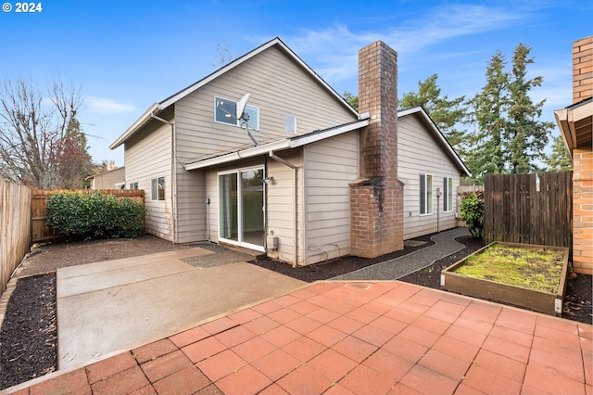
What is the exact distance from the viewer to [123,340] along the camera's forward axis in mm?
2584

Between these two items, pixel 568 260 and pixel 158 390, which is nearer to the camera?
pixel 158 390

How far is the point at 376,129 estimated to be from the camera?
20.1 feet

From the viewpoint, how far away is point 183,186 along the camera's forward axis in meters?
8.05

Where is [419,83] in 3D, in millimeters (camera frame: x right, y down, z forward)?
(11118, -10279, 23297)

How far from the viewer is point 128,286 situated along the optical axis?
13.6 feet

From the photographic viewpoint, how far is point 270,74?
9656 millimetres

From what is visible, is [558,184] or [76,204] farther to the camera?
[76,204]

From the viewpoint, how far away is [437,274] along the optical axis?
4.63 meters

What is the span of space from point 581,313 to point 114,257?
8.37m

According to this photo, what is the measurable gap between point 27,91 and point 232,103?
1143cm

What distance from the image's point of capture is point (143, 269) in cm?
512

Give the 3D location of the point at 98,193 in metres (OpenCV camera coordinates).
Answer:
(-6.77, -0.14, 8.80)

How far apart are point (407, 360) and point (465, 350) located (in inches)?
23.6

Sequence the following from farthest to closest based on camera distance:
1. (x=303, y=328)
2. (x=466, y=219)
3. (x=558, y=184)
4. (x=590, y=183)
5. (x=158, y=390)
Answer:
(x=466, y=219) → (x=558, y=184) → (x=590, y=183) → (x=303, y=328) → (x=158, y=390)

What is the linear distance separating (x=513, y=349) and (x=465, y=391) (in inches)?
36.4

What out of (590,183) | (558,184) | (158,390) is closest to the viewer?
(158,390)

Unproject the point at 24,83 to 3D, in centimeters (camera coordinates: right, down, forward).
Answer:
(-1293, -539, 1223)

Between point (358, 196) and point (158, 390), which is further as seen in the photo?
point (358, 196)

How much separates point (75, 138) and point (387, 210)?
19154 mm

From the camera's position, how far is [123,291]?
3.94 meters

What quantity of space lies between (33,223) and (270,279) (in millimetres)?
8297

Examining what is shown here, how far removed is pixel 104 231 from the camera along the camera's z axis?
28.6 feet
